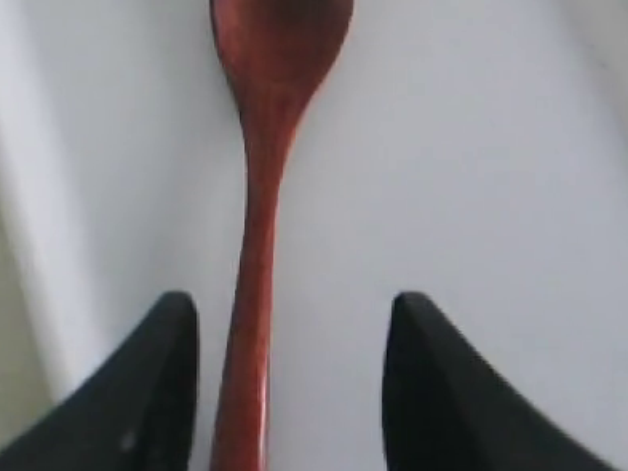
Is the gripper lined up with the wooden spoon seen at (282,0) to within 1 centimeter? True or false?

False.

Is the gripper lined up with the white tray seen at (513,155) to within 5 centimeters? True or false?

False.

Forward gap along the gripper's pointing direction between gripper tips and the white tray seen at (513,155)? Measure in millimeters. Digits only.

113

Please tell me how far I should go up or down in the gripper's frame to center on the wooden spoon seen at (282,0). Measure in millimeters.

up by 31

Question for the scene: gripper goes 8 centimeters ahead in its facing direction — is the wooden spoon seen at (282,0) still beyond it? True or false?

True.

